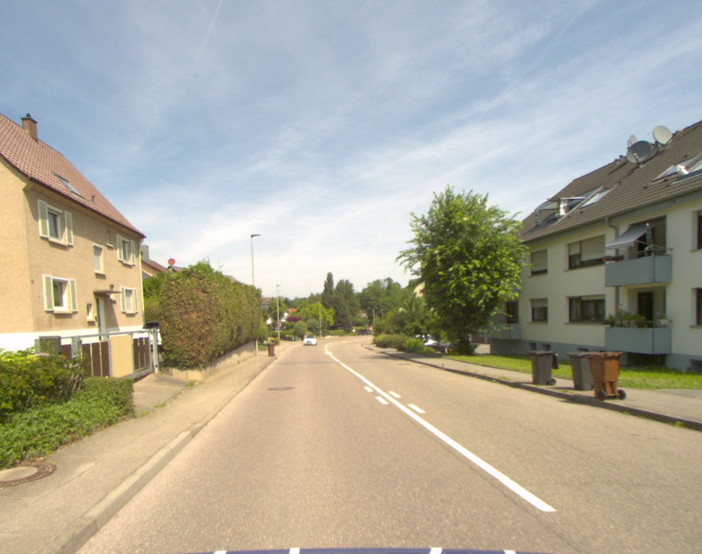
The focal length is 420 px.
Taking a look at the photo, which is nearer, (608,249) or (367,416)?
(367,416)

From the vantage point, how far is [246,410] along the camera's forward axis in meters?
8.81

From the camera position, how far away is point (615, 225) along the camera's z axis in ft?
64.0

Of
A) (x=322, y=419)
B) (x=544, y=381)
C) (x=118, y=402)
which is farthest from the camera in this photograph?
(x=544, y=381)

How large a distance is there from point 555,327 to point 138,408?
21.4 m

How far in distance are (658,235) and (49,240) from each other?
2430cm

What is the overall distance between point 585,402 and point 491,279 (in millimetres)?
13228

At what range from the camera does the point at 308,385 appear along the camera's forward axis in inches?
513

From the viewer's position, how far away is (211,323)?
13.4m

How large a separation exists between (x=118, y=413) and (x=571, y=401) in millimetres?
9656

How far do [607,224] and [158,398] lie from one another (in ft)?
62.5

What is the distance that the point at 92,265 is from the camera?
17.9m

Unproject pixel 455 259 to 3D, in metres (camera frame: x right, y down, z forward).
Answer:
(5.17, -0.75, 22.96)

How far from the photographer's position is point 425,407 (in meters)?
9.77

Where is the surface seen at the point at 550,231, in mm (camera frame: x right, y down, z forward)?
(10390, -2159, 24769)

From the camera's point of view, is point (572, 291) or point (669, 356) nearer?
point (669, 356)

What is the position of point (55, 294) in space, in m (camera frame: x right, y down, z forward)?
(-11.75, 0.67, 15.21)

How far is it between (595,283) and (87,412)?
21.3 metres

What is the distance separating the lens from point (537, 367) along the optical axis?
11331mm

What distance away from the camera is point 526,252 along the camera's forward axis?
26.6 m

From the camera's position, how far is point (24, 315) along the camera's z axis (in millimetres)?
13136

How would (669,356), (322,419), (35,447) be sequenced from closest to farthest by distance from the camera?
1. (35,447)
2. (322,419)
3. (669,356)

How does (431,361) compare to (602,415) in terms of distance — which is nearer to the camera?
(602,415)
